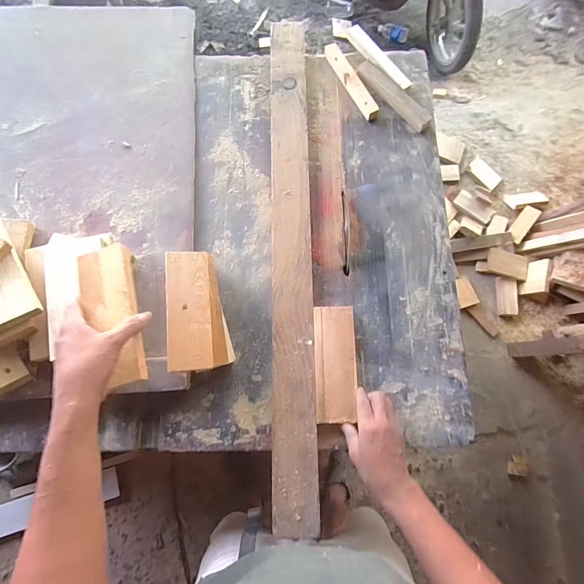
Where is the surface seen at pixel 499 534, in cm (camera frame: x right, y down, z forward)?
(78.7, 91.8, 133.5)

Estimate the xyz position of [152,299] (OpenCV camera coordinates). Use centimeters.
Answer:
(-24.8, 1.4, 62.7)

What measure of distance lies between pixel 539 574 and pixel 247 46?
2.814 meters

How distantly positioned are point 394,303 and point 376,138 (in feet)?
1.140

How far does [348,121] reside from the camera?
2.432 ft

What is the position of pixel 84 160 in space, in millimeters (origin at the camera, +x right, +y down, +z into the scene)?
(-412, -261, 700)

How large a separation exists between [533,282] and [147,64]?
5.288 ft

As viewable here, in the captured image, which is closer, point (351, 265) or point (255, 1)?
point (351, 265)

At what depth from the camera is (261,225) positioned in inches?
26.86

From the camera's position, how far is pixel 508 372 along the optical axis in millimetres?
1474

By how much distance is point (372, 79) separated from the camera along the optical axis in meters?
0.746

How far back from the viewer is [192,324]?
0.546 meters

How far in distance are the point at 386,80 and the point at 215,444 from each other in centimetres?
78.6

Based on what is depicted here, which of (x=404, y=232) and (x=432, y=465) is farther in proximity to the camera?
(x=432, y=465)

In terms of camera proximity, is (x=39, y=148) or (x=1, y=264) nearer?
(x=1, y=264)

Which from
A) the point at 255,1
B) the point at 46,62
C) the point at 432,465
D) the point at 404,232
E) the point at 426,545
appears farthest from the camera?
the point at 255,1

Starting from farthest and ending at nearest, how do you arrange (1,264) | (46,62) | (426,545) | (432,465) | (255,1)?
(255,1), (432,465), (46,62), (1,264), (426,545)

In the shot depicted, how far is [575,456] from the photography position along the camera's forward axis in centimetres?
139.7

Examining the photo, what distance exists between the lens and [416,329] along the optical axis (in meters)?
0.628

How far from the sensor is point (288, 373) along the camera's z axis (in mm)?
592

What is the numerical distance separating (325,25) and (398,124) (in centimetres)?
184.3

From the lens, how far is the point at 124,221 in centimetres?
66.7

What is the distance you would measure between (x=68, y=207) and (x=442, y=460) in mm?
1504
